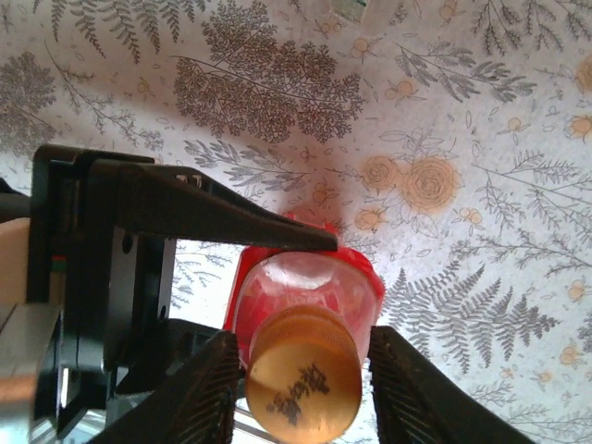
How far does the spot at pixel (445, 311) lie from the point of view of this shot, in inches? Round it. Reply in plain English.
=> The distance from the camera to the spot at pixel (445, 311) is 12 inches.
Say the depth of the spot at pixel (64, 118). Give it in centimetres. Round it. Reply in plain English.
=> From the lens, the spot at pixel (64, 118) is about 31 centimetres away.
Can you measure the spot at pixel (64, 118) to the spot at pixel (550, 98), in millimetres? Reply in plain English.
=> The actual distance between the spot at pixel (64, 118) and the spot at pixel (550, 98) is close to 398 millimetres.
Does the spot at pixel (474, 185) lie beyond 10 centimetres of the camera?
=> yes
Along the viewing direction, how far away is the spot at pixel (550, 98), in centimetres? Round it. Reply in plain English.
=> The spot at pixel (550, 98) is at a depth of 27 centimetres.
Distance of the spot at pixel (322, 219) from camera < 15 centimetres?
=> no
